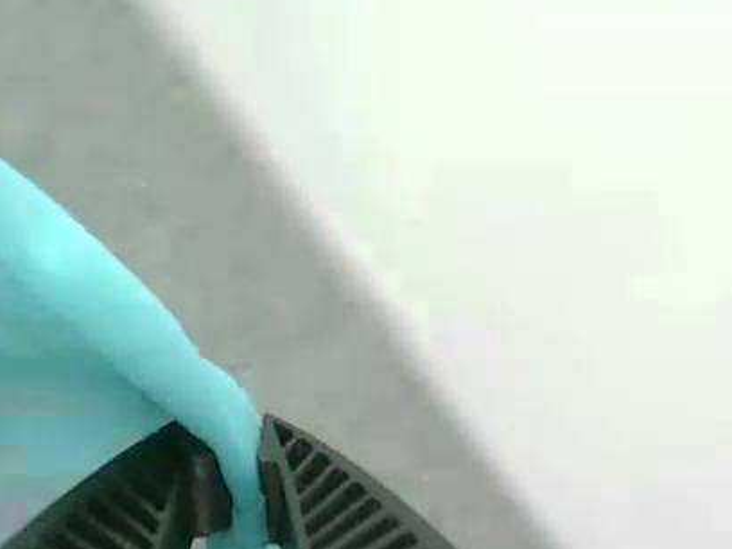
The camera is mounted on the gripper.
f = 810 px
How far are the spot at column 454, row 277 and the spot at column 673, row 447 from each other (cm)? Round it. Don't use digits.
Answer:
eighteen centimetres
How far back from the lens is the spot at column 512, row 284 (cm)? Round it. Don't use digits.
Answer:
fifty-two centimetres
depth of the spot at column 592, row 490
Report lengths in cm. Round it. Don't use digits.
Answer:
fifty-nine centimetres
Could you estimate how far the spot at column 454, row 277 is from the camera (cm)? Round it. Don't use digits.
Answer:
fifty-four centimetres
Can you see whether the spot at column 87, row 510 or the spot at column 38, row 183 is farther from the camera?
Answer:
the spot at column 38, row 183
